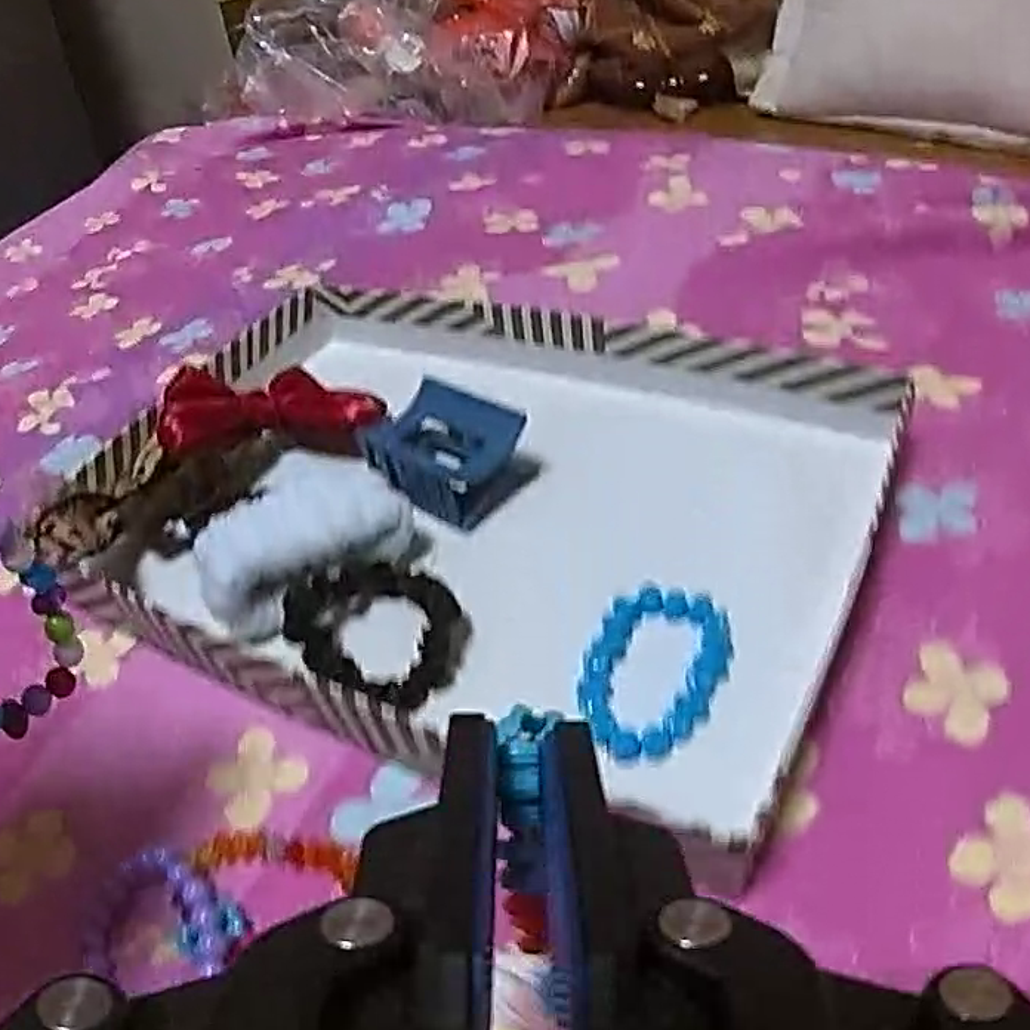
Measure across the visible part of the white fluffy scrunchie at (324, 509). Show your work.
Real span ≈ 8.2 cm
Opposite edges: (202, 589), (385, 483)
Span in the image = √((385 - 202)² + (589 - 483)²) = 211 px
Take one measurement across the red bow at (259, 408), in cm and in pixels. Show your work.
Real span ≈ 11.0 cm
Opposite edges: (157, 413), (385, 402)
Span in the image = √((385 - 157)² + (413 - 402)²) = 228 px
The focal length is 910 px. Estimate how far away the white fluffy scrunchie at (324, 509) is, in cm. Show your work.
Distance from the camera = focal length · real span / span in the image = 910 · 8.2 / 211 = 35.4 cm
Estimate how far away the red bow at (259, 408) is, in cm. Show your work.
Distance from the camera = focal length · real span / span in the image = 910 · 11.0 / 228 = 43.9 cm
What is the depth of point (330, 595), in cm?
33.4
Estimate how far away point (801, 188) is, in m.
0.592
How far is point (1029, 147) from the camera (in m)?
0.714
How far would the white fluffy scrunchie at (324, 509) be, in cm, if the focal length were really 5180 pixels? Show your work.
Distance from the camera = focal length · real span / span in the image = 5180 · 8.2 / 211 = 201.3 cm
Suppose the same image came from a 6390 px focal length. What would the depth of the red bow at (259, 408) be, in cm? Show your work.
Distance from the camera = focal length · real span / span in the image = 6390 · 11.0 / 228 = 308.3 cm
